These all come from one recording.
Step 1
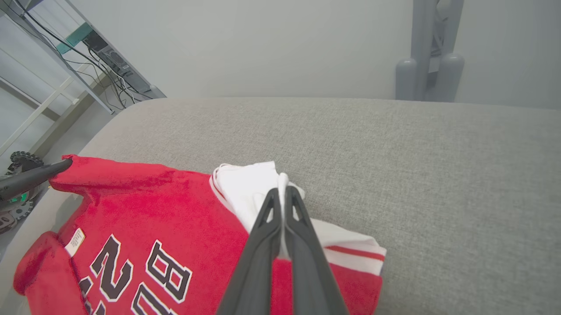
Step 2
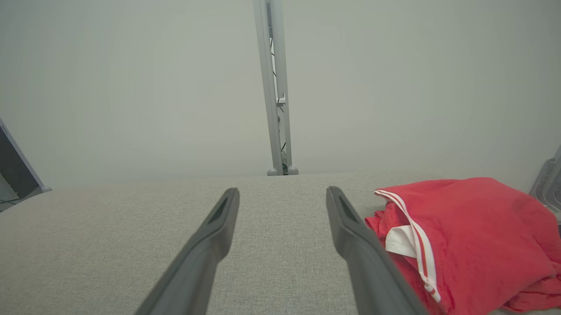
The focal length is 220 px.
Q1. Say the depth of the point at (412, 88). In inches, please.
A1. 25.3 inches

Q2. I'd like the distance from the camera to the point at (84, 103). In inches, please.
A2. 28.3 inches

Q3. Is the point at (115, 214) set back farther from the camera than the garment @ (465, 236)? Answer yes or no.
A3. yes

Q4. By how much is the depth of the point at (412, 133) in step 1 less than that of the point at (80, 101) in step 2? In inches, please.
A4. 20.6 inches

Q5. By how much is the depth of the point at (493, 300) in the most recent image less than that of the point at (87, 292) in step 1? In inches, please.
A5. 1.5 inches

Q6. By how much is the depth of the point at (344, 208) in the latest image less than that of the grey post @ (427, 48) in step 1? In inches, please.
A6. 11.3 inches

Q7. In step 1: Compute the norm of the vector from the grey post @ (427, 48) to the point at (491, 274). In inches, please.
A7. 16.4 inches

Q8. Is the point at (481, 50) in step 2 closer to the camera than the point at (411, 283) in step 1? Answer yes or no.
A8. no

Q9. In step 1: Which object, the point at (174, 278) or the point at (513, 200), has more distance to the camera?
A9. the point at (174, 278)

